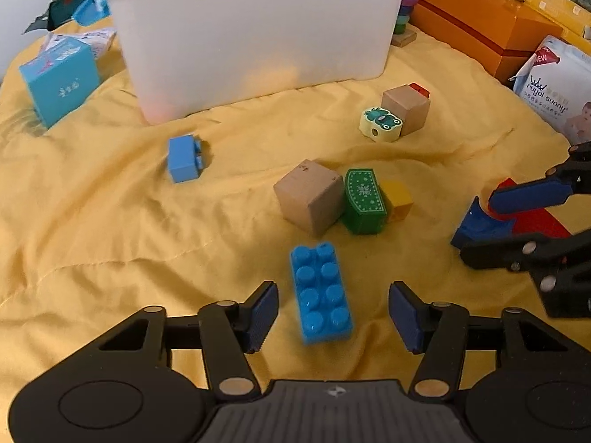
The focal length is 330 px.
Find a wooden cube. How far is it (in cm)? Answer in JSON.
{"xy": [307, 196], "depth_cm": 18.0}
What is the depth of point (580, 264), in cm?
10.9
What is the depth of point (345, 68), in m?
0.30
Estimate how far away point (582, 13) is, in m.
0.30
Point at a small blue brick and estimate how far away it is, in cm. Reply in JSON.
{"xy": [183, 158], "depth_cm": 21.1}
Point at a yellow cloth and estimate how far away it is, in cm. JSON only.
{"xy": [89, 236], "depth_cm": 17.5}
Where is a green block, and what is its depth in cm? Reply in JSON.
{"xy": [364, 207], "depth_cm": 19.1}
